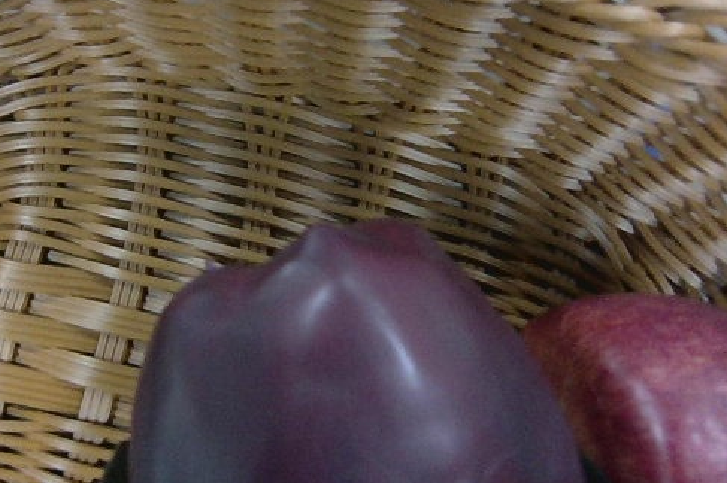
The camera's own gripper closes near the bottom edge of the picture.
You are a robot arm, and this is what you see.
> Current distance from fingertips to the red apple at (656, 374)? Use m.
around 0.070m
